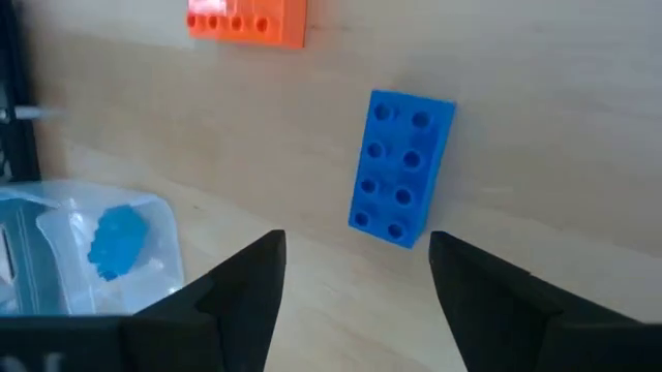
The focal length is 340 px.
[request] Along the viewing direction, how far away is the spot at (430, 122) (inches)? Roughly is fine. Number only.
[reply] 5
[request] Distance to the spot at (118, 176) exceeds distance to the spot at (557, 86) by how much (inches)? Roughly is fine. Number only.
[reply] 7
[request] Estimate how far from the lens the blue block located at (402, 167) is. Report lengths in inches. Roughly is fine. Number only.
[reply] 6
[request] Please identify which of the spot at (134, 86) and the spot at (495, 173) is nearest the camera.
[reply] spot at (495, 173)
